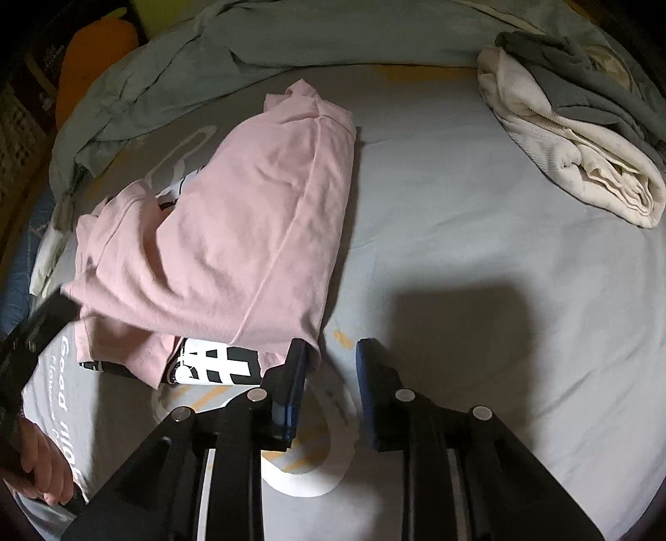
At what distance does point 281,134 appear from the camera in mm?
116

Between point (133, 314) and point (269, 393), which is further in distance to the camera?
point (133, 314)

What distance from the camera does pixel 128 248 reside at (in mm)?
107

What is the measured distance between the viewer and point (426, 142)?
0.514ft

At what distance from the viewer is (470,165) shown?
0.140m

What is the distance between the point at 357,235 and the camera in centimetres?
13.9

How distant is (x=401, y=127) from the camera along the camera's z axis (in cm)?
16.8

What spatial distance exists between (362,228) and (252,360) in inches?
3.58

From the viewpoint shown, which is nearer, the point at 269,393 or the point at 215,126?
the point at 269,393

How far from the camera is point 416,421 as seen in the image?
70 millimetres

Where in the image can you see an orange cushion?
(92, 54)

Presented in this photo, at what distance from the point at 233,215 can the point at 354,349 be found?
0.085m

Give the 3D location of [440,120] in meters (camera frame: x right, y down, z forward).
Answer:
(0.089, -0.130, 0.164)

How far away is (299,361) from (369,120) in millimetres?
189

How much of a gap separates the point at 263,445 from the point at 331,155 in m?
0.135

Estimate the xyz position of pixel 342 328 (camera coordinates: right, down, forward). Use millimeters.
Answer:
(6, 24, 123)

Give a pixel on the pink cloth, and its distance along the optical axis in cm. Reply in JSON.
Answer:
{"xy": [250, 208], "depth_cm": 11.0}

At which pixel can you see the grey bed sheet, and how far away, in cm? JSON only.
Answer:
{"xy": [458, 250], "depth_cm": 12.1}

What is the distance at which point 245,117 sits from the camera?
243mm
